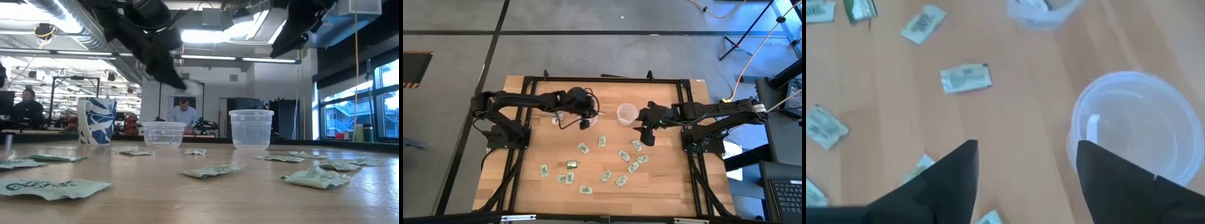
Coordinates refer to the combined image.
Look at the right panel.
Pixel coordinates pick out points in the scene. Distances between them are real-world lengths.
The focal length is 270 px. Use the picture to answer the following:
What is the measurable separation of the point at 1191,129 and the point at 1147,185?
0.655ft

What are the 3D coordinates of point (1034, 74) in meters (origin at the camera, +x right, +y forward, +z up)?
(0.036, 0.338, 0.046)

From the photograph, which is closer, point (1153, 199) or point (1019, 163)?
point (1153, 199)

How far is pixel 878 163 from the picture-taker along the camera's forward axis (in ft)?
0.970

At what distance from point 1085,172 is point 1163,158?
0.640 feet

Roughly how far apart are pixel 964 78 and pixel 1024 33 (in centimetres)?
10.2

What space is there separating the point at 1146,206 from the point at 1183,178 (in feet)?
0.608

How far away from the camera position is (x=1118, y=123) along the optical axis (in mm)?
299

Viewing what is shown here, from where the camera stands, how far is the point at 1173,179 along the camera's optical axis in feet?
0.714

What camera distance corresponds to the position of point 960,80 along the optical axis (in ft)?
1.095

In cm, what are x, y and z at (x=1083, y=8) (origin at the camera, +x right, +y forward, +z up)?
(10.8, 37.5, 14.4)

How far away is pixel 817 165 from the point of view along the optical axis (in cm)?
29.3

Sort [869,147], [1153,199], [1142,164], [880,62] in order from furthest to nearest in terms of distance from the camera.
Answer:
[880,62]
[869,147]
[1142,164]
[1153,199]

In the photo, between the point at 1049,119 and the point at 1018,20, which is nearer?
the point at 1049,119

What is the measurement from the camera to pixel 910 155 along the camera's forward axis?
0.984 ft

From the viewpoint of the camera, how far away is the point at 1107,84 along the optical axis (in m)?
0.246

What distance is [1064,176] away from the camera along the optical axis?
29.4cm

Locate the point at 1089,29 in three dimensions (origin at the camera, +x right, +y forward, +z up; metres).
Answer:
(0.112, 0.363, 0.111)

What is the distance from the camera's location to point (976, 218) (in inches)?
10.93

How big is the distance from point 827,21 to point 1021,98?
0.290 metres

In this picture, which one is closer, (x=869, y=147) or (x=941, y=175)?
(x=941, y=175)

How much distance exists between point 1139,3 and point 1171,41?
0.230ft

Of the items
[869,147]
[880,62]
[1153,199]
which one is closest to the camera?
[1153,199]
